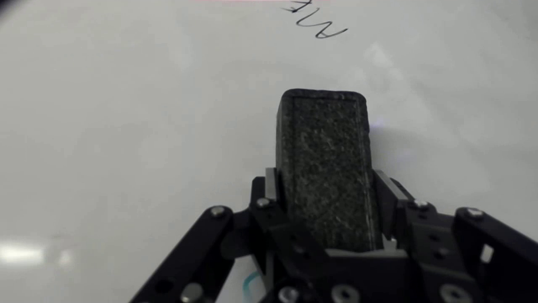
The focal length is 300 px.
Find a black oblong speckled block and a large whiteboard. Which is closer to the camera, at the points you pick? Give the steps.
Black oblong speckled block: at (324, 158), depth ~ 15.0 cm
Large whiteboard: at (144, 82), depth ~ 18.0 cm
Comparison: 15.0 < 18.0
Closer: black oblong speckled block
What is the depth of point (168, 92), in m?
0.183
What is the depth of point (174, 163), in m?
0.169
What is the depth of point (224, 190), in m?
0.174
